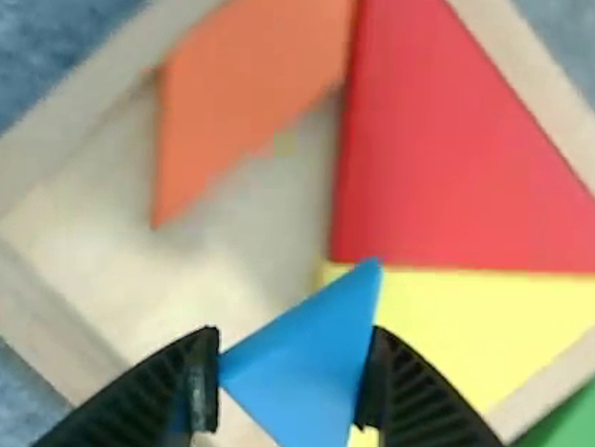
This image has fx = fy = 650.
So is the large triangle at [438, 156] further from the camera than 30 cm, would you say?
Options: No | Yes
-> No
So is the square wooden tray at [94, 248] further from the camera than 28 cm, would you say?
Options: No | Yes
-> No
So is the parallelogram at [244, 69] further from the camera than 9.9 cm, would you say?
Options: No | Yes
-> Yes
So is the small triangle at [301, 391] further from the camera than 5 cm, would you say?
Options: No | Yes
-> Yes
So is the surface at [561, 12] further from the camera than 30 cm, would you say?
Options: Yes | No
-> No
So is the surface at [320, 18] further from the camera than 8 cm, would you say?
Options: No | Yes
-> Yes
